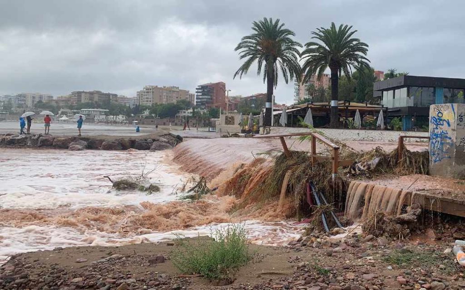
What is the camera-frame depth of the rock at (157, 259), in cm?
536.7
